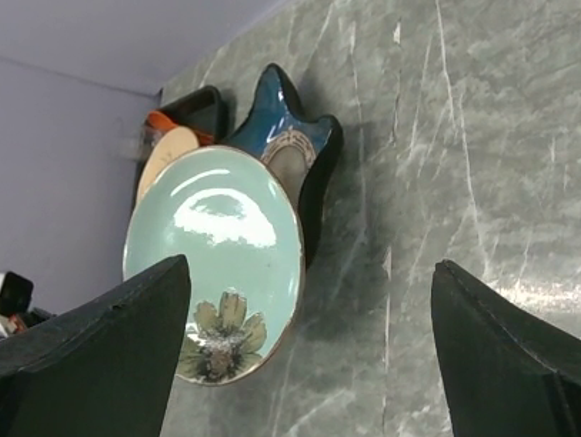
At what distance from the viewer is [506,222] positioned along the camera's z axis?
1.198 feet

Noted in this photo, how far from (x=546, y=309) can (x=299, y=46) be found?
382mm

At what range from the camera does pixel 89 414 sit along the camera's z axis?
0.301ft

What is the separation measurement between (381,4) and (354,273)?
0.241m

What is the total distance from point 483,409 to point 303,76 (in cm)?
51.6

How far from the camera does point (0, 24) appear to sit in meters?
0.720

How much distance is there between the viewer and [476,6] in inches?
16.04

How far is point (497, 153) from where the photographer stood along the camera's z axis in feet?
1.238

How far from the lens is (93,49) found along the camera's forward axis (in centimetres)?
77.8

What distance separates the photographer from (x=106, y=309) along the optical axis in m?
0.107

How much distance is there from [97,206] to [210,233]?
432 mm

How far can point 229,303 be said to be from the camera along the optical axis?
0.472 m

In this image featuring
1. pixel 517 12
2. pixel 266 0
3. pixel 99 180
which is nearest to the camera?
pixel 517 12

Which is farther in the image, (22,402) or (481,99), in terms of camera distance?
(481,99)

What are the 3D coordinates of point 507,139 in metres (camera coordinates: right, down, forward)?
(0.148, -0.054, 0.372)

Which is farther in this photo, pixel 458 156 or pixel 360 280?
pixel 360 280

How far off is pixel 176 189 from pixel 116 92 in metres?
0.457

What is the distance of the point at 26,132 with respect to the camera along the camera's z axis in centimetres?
81.4

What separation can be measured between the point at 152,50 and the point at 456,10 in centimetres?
48.2

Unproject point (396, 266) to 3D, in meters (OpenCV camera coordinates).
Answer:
(0.084, 0.038, 0.440)

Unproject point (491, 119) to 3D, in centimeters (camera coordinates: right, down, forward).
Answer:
(14.2, -7.0, 38.4)

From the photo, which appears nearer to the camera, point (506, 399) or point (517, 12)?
point (506, 399)

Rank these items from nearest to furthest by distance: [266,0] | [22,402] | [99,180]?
[22,402]
[266,0]
[99,180]
